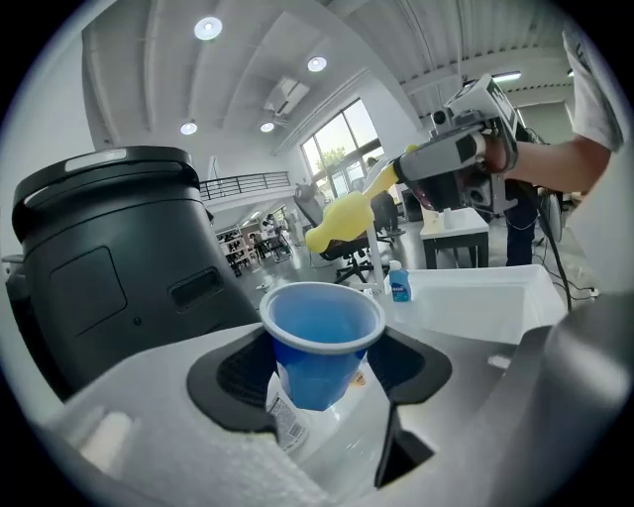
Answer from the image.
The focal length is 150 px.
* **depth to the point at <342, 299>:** 11.2 cm
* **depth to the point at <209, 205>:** 428.0 cm
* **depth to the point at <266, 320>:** 7.9 cm
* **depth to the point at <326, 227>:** 10.7 cm
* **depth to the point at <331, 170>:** 527.4 cm
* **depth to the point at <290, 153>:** 568.3 cm
